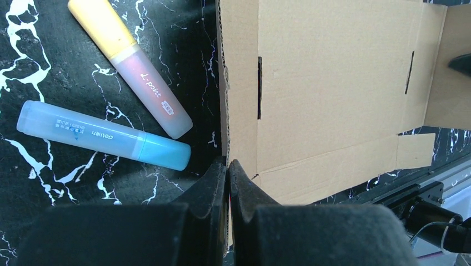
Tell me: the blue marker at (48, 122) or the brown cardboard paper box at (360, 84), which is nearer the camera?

blue marker

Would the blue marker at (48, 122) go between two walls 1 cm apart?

no

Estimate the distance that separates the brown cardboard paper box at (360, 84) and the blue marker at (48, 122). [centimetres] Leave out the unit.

32.6

